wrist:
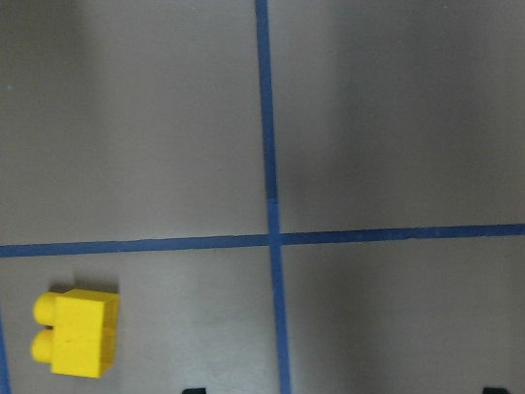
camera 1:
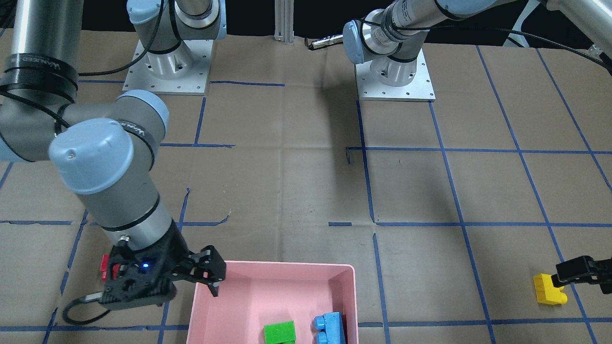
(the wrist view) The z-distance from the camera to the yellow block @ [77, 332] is 0.351 m.
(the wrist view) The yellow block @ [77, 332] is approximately 0.060 m in width.
